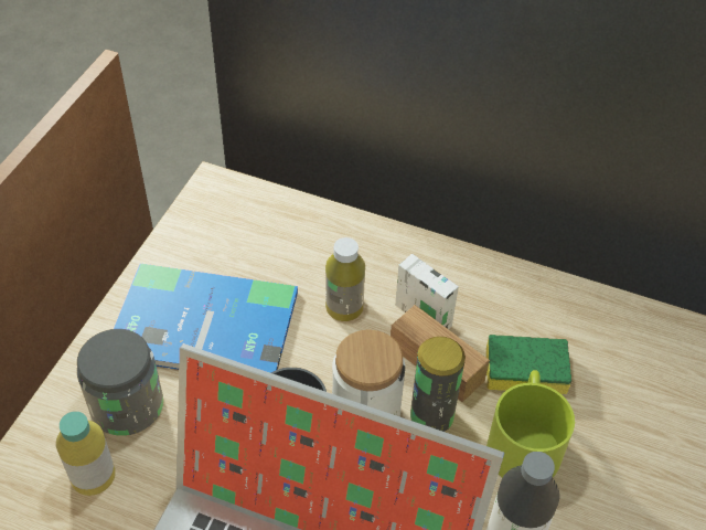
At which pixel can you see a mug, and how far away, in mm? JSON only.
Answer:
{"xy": [531, 424], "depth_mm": 1176}

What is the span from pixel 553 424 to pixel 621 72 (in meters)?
0.428

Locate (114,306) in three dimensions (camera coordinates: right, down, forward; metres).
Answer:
(-0.313, 0.054, 1.282)

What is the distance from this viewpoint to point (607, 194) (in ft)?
4.324

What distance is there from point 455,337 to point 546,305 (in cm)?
16.6

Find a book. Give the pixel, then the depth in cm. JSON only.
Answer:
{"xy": [209, 315], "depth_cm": 125.8}

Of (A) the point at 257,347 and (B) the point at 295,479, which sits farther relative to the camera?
(A) the point at 257,347

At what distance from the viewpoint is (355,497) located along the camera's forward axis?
101.0 cm

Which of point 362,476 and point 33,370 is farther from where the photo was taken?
point 33,370

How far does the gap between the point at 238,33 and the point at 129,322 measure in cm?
43.1

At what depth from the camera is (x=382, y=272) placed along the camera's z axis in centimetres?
133.0

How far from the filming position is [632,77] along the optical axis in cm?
117.1

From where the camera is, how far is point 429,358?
3.535ft

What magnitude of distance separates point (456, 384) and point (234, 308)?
32.8cm

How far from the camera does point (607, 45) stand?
1.153 m

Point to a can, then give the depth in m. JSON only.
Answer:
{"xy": [437, 382], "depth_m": 1.080}

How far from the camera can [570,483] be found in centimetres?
113.2

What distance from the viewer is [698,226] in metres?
1.298

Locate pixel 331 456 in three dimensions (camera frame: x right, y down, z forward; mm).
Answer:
(-22, 194, 992)

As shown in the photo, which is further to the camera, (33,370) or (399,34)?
(33,370)

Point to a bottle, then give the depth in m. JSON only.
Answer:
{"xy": [84, 454], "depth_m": 1.047}
